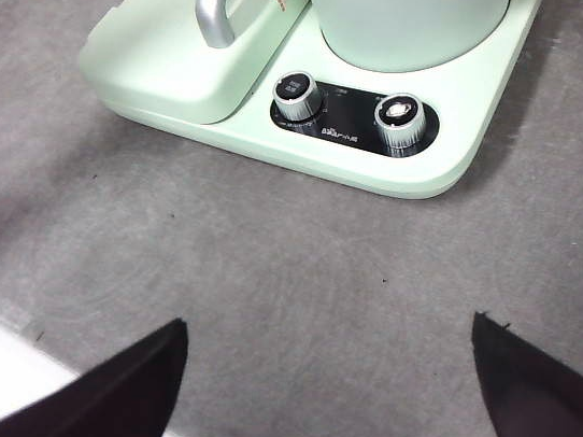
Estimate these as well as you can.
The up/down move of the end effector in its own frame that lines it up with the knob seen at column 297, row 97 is 25 mm up.
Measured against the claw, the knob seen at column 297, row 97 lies left.
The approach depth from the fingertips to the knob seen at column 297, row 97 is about 259 mm.
